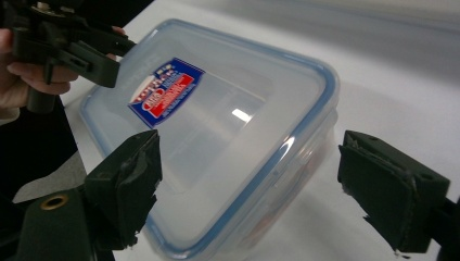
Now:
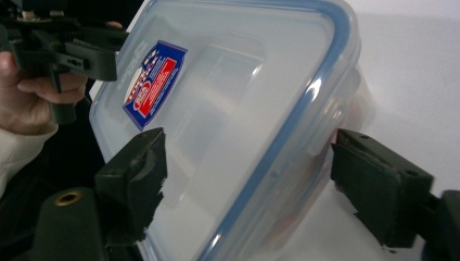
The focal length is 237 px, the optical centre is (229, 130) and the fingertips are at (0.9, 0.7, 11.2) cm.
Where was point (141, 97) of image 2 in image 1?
[152, 100]
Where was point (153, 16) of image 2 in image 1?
[167, 36]
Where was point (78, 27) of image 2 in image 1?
[86, 27]
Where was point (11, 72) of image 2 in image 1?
[3, 49]
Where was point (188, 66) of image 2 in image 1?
[204, 85]
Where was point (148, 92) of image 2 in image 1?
[160, 98]
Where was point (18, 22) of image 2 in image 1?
[33, 10]
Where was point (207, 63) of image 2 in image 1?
[222, 87]
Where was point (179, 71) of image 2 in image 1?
[196, 86]
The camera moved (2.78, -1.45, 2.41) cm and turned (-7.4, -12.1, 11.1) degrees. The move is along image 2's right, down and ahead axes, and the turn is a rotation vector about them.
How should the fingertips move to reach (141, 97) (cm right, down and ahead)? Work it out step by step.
In image 1: (152, 100)
Lens distortion: small
With the camera's turn undone = (152, 100) rotated by (7.4, 12.1, -11.1) degrees = (196, 81)
Shift in x = 196 - 141 = 55 px
Pixels from centre = 196 - 229 = -33 px
Depth = (focal length * move right - pixels from centre * move ahead) / shift = (237 * 2.78 - (-33) * 2.41) / 55 = (658.86 - (-79.53)) / 55 = 738.39 / 55 = 13.4 cm
Right of the camera = (x - centre x) * depth / focal length = (141 - 229) * 13.4 / 237 = -5.0 cm
Down from the camera = (y - centre y) * depth / focal length = (97 - 130) * 13.4 / 237 = -1.9 cm
Offset = (right, down, depth) - fingertips = (-5.0, -1.9, 13.4) - (0.9, 0.7, 11.2) = (-5.9, -2.6, 2.2) cm
Is that point where the fingertips would close? no
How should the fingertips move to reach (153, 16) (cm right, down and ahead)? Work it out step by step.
In image 1: (167, 36)
Lens distortion: small
With the camera's turn undone = (167, 36) rotated by (7.4, 12.1, -11.1) degrees = (196, 13)
Shift in x = 196 - 153 = 43 px
Pixels from centre = 196 - 229 = -33 px
Depth = (focal length * move right - pixels from centre * move ahead) / shift = (237 * 2.78 - (-33) * 2.41) / 43 = (658.86 - (-79.53)) / 43 = 738.39 / 43 = 17.2 cm
Right of the camera = (x - centre x) * depth / focal length = (153 - 229) * 17.2 / 237 = -5.5 cm
Down from the camera = (y - centre y) * depth / focal length = (16 - 130) * 17.2 / 237 = -8.3 cm
Offset = (right, down, depth) - fingertips = (-5.5, -8.3, 17.2) - (0.9, 0.7, 11.2) = (-6.4, -9.0, 6.0) cm
Is that point where the fingertips would close? no
